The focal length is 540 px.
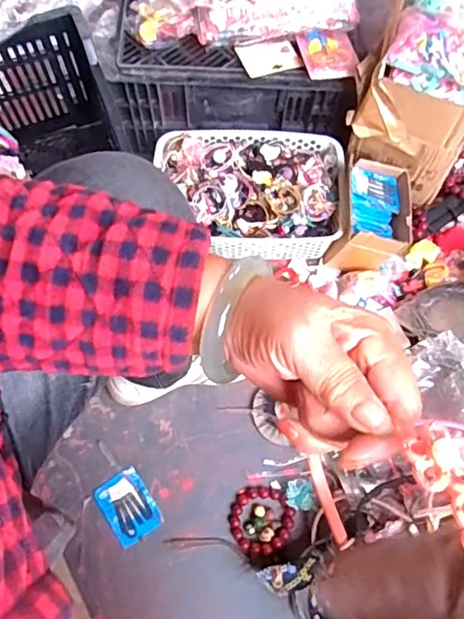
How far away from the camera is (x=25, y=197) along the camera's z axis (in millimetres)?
298

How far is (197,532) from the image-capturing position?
743 millimetres

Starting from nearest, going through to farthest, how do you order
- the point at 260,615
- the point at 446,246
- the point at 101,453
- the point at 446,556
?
the point at 446,556 → the point at 260,615 → the point at 101,453 → the point at 446,246

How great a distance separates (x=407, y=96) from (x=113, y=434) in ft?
2.024

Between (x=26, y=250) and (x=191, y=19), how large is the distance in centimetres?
62.7

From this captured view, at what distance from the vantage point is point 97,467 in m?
0.774

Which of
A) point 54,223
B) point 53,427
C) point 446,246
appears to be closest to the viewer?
point 54,223

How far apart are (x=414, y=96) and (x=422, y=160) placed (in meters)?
0.108

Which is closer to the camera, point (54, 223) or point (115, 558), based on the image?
point (54, 223)

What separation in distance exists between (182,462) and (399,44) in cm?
63.1

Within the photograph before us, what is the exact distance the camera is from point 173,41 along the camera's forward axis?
790 millimetres

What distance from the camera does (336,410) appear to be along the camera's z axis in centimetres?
24.7

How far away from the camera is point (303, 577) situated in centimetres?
67.6

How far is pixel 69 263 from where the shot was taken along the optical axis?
0.943ft

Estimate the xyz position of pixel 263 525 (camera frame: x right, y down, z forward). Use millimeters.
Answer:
(42, 290, 738)

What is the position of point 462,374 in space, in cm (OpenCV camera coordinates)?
(30.4, 8.5, 71.8)

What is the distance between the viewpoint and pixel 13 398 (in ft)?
1.319

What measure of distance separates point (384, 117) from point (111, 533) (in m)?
0.678

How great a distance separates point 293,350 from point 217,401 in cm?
57.1

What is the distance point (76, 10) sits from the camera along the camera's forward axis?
2.433ft

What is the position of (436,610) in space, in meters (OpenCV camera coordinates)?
(0.088, 0.130, 0.239)

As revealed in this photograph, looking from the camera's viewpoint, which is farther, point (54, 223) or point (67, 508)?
point (67, 508)

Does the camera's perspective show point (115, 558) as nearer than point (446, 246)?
Yes
